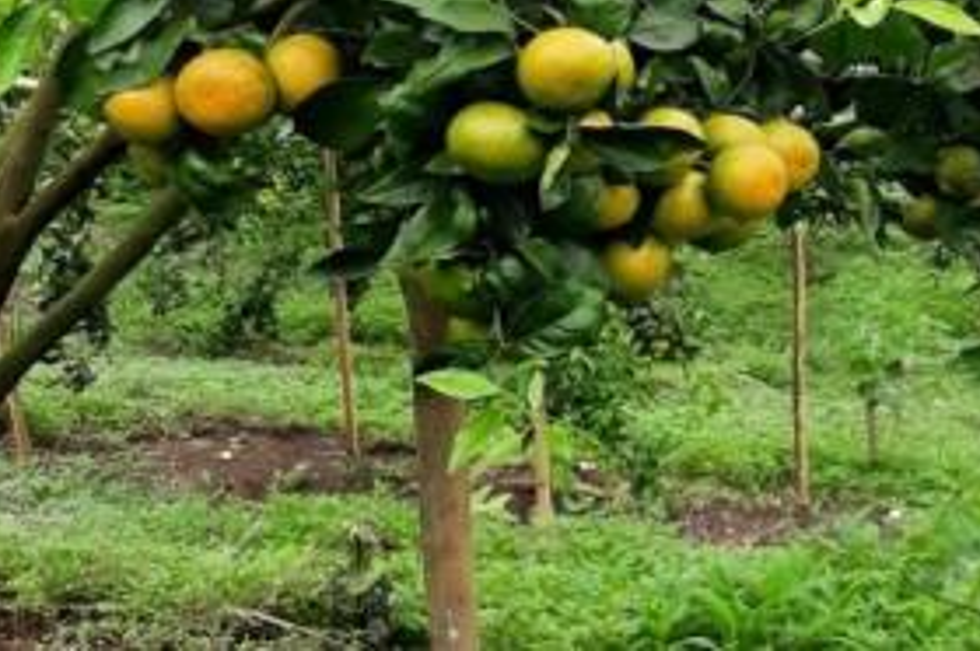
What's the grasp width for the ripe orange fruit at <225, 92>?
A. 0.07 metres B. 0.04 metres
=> A
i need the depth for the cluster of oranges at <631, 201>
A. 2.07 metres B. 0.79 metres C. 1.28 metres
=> A
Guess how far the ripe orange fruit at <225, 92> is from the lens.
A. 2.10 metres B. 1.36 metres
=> A
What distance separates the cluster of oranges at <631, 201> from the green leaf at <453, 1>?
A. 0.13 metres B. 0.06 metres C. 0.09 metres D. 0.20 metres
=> D
